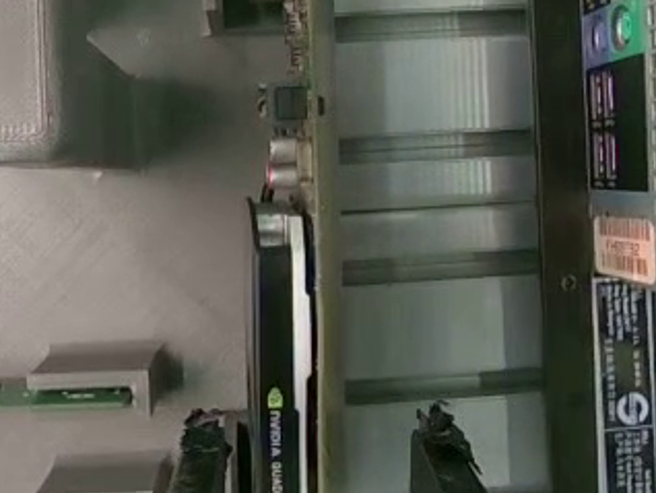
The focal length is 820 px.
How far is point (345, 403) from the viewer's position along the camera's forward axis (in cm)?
27.3

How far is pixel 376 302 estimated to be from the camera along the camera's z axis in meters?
0.27

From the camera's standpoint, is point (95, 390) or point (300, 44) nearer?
point (300, 44)

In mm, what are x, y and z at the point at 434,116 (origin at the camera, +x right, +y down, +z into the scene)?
(35, -43, 266)

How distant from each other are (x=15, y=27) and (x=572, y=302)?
7.70 inches

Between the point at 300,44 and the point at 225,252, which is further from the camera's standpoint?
the point at 225,252

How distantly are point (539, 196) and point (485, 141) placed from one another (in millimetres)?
27

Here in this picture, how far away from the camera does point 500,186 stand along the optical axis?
0.27 m

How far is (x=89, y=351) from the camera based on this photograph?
257 mm

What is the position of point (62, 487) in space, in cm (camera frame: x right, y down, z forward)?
(-8.0, 7.2, 24.3)

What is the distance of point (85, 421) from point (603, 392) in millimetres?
163

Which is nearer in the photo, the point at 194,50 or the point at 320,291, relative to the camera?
the point at 320,291

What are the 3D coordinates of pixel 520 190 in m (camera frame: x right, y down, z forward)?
(0.063, -0.019, 0.271)

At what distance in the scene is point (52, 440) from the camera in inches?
10.09

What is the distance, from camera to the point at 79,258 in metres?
0.25

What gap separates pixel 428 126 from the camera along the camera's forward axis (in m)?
0.27

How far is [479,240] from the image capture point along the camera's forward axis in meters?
0.27

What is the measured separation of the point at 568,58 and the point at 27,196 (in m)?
0.17

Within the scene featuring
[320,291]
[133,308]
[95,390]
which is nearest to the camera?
[320,291]

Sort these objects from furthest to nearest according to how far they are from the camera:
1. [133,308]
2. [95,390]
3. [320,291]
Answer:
1. [133,308]
2. [95,390]
3. [320,291]

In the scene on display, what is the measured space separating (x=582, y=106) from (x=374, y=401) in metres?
0.12

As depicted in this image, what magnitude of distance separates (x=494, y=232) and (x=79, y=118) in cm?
17.5

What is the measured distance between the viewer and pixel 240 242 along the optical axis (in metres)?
0.26
